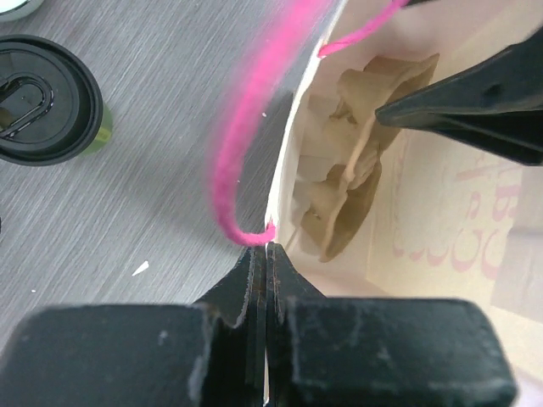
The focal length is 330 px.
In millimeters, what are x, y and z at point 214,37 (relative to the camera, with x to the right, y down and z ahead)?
(-63, -181, 357)

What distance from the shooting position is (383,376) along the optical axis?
3.0cm

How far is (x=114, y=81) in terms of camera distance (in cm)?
33.9

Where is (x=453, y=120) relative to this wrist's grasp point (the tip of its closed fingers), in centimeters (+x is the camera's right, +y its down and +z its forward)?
(8.8, -5.8, 0.5)

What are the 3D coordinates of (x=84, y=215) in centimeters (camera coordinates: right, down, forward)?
(-19.5, 1.1, 34.4)

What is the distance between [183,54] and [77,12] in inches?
4.18

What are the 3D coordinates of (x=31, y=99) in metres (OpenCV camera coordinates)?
(-0.162, -0.071, 0.222)

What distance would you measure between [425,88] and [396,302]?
144mm

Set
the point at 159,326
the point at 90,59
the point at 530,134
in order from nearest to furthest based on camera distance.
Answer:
1. the point at 159,326
2. the point at 530,134
3. the point at 90,59

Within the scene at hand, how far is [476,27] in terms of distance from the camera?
0.721ft

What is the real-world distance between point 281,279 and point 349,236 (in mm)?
277

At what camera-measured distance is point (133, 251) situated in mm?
359

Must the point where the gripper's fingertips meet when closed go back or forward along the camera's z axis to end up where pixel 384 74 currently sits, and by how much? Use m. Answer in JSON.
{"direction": "forward", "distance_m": 0.103}

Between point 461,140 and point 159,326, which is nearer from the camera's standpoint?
point 159,326

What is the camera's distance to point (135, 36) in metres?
0.339

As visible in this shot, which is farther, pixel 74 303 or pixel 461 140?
pixel 74 303

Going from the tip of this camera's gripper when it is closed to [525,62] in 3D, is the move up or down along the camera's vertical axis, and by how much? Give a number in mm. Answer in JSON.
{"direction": "up", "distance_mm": 62}

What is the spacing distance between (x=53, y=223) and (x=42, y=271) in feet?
0.169

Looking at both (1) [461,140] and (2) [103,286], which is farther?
(2) [103,286]

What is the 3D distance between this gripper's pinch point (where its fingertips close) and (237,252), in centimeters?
24.3

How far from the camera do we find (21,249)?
1.094ft

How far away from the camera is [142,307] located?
3.4 cm

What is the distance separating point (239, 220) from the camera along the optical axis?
0.383 m

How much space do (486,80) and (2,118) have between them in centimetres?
27.4

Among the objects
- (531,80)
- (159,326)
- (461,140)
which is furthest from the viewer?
(461,140)

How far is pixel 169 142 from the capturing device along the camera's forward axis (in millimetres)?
357

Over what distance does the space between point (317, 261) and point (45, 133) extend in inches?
10.79
